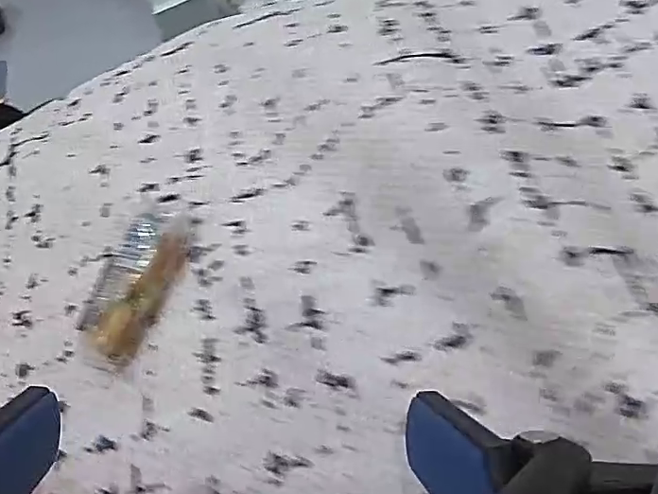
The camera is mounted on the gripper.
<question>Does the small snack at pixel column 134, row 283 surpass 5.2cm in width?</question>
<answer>no</answer>
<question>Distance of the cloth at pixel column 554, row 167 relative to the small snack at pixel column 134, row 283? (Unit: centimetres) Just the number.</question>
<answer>14.3</answer>
